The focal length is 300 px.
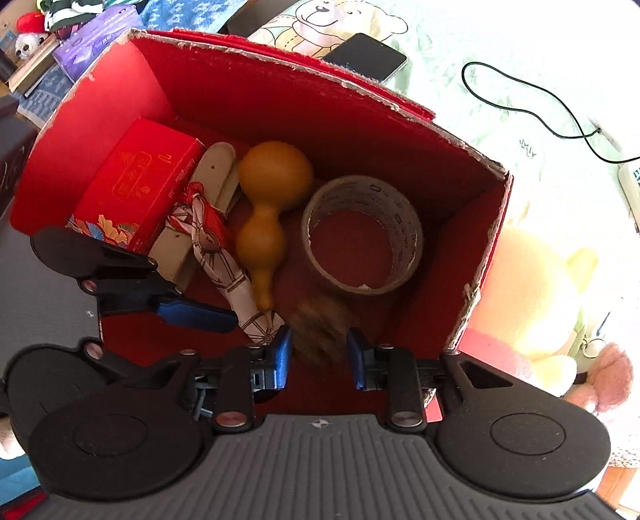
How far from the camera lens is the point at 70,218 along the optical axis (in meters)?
0.196

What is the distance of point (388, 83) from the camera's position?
28.8cm

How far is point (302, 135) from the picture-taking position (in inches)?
7.95

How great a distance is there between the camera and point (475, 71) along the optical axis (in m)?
0.310

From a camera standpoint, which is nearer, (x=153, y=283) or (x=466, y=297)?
(x=466, y=297)

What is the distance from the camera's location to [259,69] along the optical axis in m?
0.151

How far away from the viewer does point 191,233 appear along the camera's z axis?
0.214 m

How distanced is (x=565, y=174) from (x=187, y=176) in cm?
44.5

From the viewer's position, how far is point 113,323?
22.4 centimetres

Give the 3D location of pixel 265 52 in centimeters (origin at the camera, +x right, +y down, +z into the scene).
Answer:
(-3.2, -12.2, 14.2)

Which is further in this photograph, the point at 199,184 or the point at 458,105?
the point at 458,105

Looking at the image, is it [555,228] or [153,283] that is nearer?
[153,283]

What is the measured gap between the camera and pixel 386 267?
24.8cm

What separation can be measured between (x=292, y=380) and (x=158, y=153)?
8.66 inches

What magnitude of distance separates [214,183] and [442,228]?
0.596 feet

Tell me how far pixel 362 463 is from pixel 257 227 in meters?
0.190

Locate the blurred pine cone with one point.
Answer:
(320, 326)

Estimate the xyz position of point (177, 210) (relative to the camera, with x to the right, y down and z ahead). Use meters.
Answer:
(-0.116, -0.041, 0.220)
